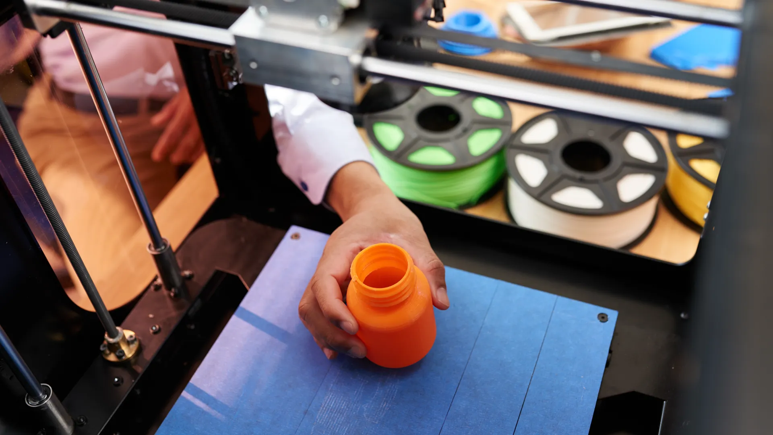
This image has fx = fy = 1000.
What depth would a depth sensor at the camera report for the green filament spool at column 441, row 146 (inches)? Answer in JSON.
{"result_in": 52.7}
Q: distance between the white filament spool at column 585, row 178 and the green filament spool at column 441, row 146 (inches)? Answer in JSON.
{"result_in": 7.7}
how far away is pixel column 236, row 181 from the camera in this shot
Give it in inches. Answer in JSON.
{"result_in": 49.9}
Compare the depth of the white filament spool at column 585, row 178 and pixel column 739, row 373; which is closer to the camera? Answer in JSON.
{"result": "pixel column 739, row 373"}
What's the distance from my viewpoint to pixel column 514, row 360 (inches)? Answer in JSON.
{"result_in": 40.5}
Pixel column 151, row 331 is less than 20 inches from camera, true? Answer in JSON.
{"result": false}
